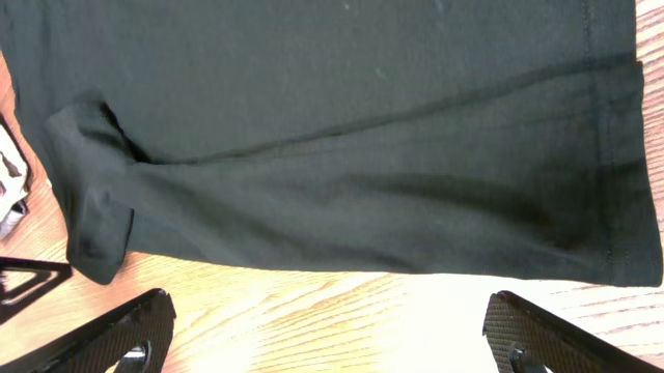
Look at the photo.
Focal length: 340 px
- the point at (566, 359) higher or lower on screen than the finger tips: lower
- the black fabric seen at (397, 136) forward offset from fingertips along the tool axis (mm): 147
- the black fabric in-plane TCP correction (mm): right 45 and up 7
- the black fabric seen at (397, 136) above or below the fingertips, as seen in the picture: above
